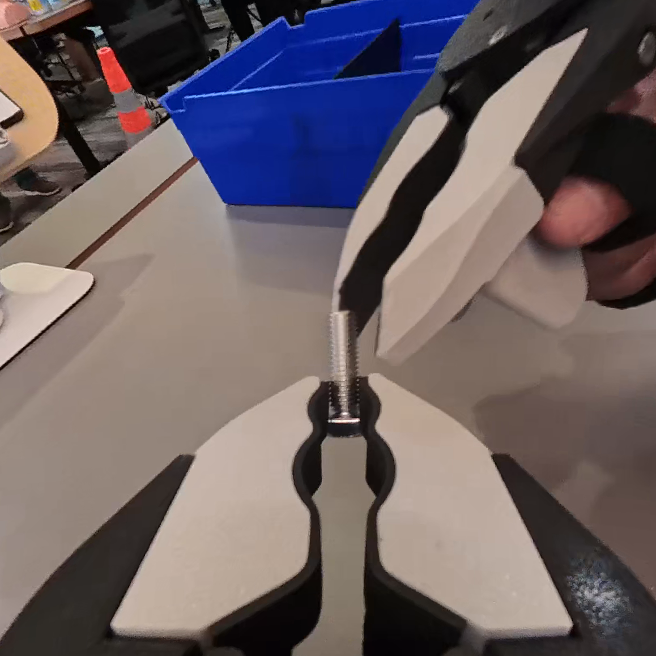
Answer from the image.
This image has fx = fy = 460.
> Of point (153,81) and point (61,626), which has the smaller depth?
point (61,626)
> Estimate the distance from the camera to point (489,171).
roughly 11.9 centimeters
> If I'm looking through this camera, how far away is point (395,594)?
roughly 6.1 centimeters
> Quick one: depth of point (390,324)?
roughly 12.4 centimeters
